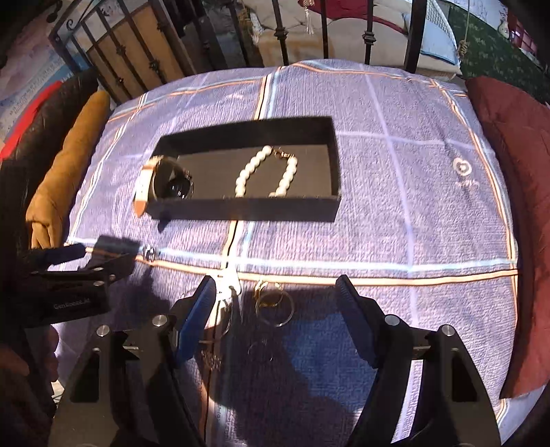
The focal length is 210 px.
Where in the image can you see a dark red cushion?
(539, 212)

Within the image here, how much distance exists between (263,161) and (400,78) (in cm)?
29.2

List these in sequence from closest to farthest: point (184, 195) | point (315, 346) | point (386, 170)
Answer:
point (315, 346), point (386, 170), point (184, 195)

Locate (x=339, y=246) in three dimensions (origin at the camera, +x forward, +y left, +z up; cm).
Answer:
(17.2, -5.5, -2.0)

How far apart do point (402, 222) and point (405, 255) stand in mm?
32

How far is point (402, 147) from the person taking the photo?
20.2cm

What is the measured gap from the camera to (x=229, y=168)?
227mm

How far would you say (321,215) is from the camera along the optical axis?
0.174m

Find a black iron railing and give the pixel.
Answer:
(281, 31)

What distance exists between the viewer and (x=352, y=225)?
17.8cm

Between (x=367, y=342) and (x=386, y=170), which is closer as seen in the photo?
(x=367, y=342)

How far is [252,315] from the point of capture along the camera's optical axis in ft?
0.520

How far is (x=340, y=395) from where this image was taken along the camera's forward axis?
113 millimetres

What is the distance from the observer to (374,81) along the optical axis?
253 millimetres

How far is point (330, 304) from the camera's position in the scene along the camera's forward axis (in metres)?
0.152

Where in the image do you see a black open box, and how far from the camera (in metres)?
(240, 209), 0.177 metres

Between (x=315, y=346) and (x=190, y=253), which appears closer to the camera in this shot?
(x=315, y=346)

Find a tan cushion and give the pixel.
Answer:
(58, 178)

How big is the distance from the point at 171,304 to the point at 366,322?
16.9cm

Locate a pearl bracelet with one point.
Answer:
(266, 172)

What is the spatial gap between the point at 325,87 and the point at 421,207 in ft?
0.715

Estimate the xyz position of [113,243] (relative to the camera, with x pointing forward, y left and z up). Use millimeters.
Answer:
(207, 201, -27)
